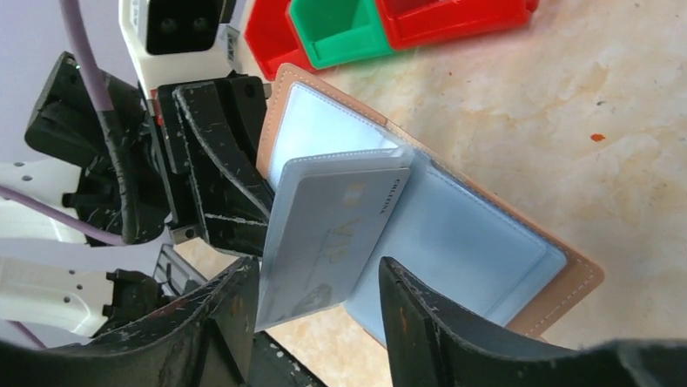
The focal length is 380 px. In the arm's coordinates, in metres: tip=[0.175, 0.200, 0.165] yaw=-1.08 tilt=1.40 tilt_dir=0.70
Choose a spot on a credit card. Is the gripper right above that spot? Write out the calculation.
Credit card: pixel (343, 205)
Spot straight below the gripper: (504, 310)
Gap right in the picture ≈ 0.016 m, ignoring height (the point only appears left of the landing spot because of the viewpoint)
Gap up in the picture ≈ 0.020 m
Picture right, in the arm's axes = (cos(yaw), sin(yaw)) = (cos(-1.08), sin(-1.08)) = (0.471, -0.882)
Picture up, in the arm's axes = (-sin(yaw), cos(yaw)) = (0.882, 0.471)
Move = gap right * picture right + gap up * picture up = 0.016 * (0.471, -0.882) + 0.020 * (0.882, 0.471) = (0.025, -0.005) m
Target = tip + move = (0.175, 0.200) + (0.025, -0.005) = (0.200, 0.195) m
Length of the move = sqrt(0.025^2 + (-0.005)^2) = 0.025 m
Lined up (within 0.02 m)? 0.025 >= 0.02, so no
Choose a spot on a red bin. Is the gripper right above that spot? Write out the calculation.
Red bin: pixel (422, 22)
Spot straight below the gripper: (504, 310)
Gap right in the picture ≈ 0.003 m
Gap up in the picture ≈ 0.220 m
Picture right, in the arm's axes = (cos(yaw), sin(yaw)) = (cos(-1.08), sin(-1.08)) = (0.471, -0.882)
Picture up, in the arm's axes = (-sin(yaw), cos(yaw)) = (0.882, 0.471)
Move = gap right * picture right + gap up * picture up = 0.003 * (0.471, -0.882) + 0.220 * (0.882, 0.471) = (0.195, 0.101) m
Target = tip + move = (0.175, 0.200) + (0.195, 0.101) = (0.370, 0.301) m
Length of the move = sqrt(0.195^2 + 0.101^2) = 0.220 m
Lined up (within 0.02 m)? 0.220 >= 0.02, so no
